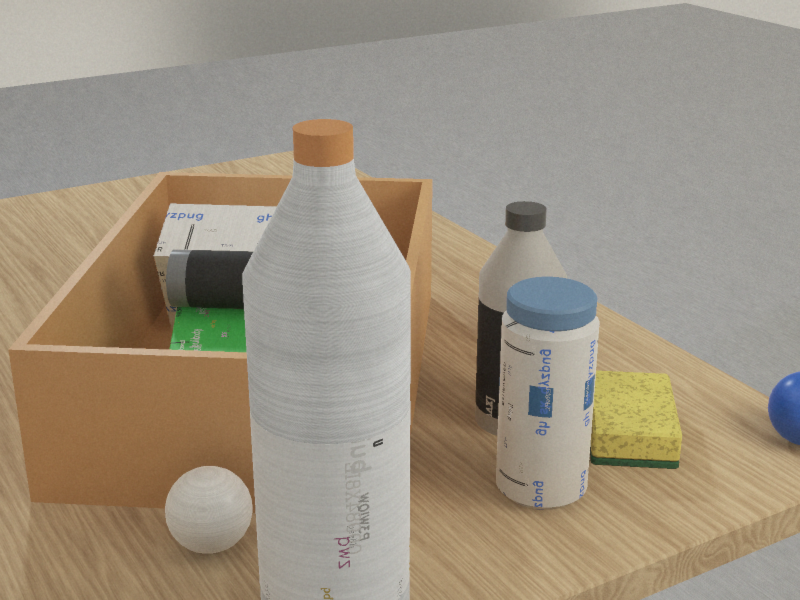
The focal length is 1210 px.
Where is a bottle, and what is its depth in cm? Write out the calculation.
Pixel: (329, 384)
Edge pixels: (247, 359), (409, 359)
Apparent size = 409 - 247 = 162 px
Physical size ≈ 8.5 cm
Distance from the camera = focal length × physical size / apparent size = 1210 × 8.5 / 162 = 63.5 cm
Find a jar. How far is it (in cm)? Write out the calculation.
Pixel: (546, 391)
Edge pixels: (543, 509), (552, 277)
Apparent size = √((552 - 543)² + (509 - 277)²) = 232 px
Physical size ≈ 16.0 cm
Distance from the camera = focal length × physical size / apparent size = 1210 × 16.0 / 232 = 83.4 cm
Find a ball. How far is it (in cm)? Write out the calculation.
Pixel: (208, 509)
Edge pixels: (177, 540), (239, 478)
Apparent size = √((239 - 177)² + (540 - 478)²) = 88 px
Physical size ≈ 5.5 cm
Distance from the camera = focal length × physical size / apparent size = 1210 × 5.5 / 88 = 75.6 cm
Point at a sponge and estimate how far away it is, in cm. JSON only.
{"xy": [635, 421], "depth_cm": 89.6}
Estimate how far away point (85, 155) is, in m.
4.23
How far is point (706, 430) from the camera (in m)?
0.94
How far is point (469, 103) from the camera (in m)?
4.87
